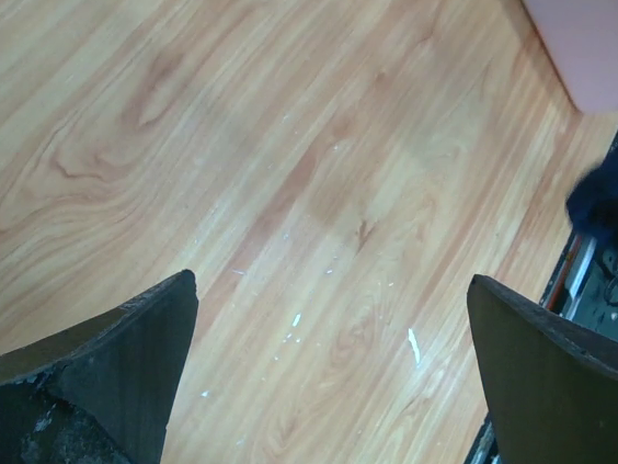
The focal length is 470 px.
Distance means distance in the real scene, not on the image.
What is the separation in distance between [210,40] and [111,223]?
0.117 m

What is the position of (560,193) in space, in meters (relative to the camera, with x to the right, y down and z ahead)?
(0.244, -0.037, 0.444)

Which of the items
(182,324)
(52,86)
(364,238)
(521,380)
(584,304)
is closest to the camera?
(521,380)

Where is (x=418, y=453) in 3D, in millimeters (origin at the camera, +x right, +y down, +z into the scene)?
(85, 172, 364)

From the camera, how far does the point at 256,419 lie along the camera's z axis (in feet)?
0.972

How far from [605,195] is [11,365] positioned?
0.770 feet

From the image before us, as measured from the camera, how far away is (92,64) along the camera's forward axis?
0.243 meters

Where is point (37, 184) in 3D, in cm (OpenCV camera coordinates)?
(-13.0, -2.3, 23.4)

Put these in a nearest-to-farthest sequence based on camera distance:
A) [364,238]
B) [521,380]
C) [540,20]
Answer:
[521,380]
[364,238]
[540,20]

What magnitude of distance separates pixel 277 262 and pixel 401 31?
19.1 centimetres

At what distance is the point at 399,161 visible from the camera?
1.126 feet

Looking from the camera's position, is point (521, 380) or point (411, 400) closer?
point (521, 380)

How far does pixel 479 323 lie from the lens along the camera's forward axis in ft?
0.443

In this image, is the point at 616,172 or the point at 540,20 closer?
the point at 616,172

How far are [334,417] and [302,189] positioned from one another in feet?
0.516

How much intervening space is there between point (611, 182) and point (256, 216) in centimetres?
19.0

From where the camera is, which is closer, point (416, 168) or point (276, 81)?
point (276, 81)

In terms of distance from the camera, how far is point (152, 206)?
10.26 inches

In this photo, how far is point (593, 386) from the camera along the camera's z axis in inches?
3.00

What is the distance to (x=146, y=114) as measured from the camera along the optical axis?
257mm

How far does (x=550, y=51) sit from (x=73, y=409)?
0.469 metres

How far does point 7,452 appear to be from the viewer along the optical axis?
0.065 metres

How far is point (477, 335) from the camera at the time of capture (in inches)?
5.37
